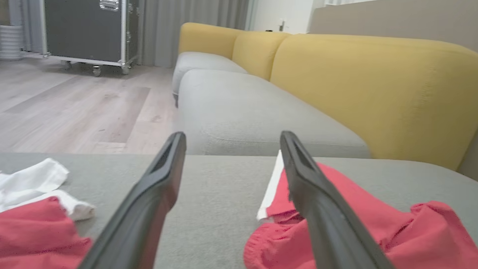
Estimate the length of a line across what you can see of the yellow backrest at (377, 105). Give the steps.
True size ≈ 40.9 cm
Endpoints: (371, 151), (388, 38)
Apparent size = √((388 − 371)² + (151 − 38)²) = 114 px
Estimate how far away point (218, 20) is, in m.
3.435
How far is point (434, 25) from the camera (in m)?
0.938
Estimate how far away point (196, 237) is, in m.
0.250
